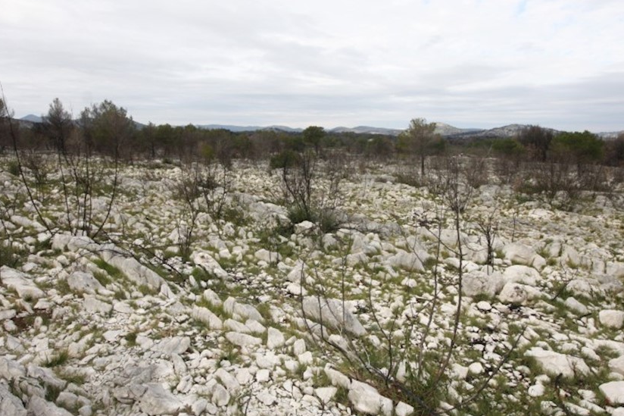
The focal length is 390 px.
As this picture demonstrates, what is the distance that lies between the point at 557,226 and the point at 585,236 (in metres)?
1.13

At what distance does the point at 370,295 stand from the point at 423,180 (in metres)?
12.7

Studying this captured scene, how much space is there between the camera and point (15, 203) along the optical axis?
774 centimetres

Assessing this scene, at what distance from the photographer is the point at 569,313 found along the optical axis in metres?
4.58

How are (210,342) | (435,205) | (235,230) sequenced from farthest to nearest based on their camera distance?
(435,205), (235,230), (210,342)

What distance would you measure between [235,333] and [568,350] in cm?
328

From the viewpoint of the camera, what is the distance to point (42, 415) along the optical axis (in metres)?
2.49

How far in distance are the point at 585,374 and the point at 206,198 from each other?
6995mm

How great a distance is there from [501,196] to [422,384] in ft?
38.5

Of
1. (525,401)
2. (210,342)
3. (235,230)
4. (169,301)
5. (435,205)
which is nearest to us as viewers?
(525,401)

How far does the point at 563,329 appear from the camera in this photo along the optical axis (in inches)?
166

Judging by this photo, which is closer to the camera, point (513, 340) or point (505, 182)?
point (513, 340)

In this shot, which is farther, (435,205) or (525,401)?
(435,205)

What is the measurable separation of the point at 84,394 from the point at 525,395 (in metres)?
3.43

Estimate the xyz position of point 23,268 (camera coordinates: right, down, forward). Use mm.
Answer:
(-3406, 721, 4777)

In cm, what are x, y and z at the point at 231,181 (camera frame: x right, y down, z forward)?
(-249, -82, 1227)

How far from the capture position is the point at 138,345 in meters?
3.54

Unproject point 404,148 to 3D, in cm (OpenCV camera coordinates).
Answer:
(634, -407, 2619)

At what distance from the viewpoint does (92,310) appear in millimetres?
4017

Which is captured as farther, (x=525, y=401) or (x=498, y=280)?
(x=498, y=280)

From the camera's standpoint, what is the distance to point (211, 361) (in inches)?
133

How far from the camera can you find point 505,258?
6.30 metres

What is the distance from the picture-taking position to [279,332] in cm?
375
